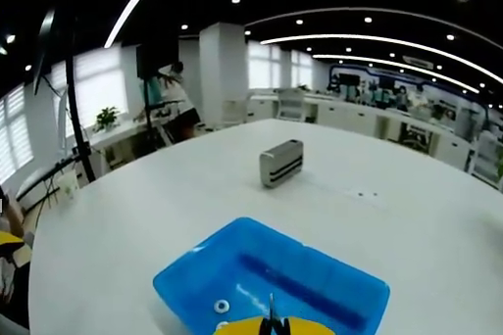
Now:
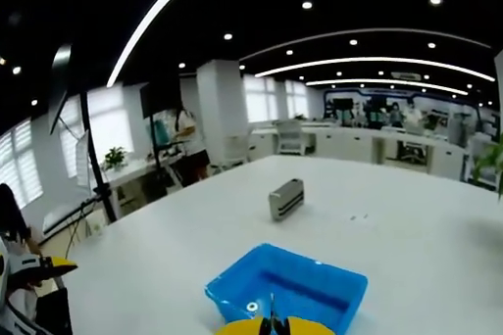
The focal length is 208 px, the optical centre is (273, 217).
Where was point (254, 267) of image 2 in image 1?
[230, 248]
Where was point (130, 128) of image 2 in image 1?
[126, 89]
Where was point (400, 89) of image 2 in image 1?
[410, 74]
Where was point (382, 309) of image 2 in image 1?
[394, 319]
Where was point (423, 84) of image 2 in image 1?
[434, 74]
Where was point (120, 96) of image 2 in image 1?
[117, 57]
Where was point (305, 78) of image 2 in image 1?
[312, 50]
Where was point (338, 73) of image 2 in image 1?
[348, 49]
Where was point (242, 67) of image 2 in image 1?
[248, 32]
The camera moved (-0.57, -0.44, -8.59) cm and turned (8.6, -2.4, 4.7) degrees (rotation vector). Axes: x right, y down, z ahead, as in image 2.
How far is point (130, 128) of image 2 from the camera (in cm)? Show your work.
Same point in image 1: (126, 89)
Lens distortion: too large to triangulate
Depth ≈ 331.7 cm
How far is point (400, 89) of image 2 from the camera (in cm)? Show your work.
Same point in image 1: (410, 74)
Lens distortion: too large to triangulate
Depth ≈ 403.4 cm
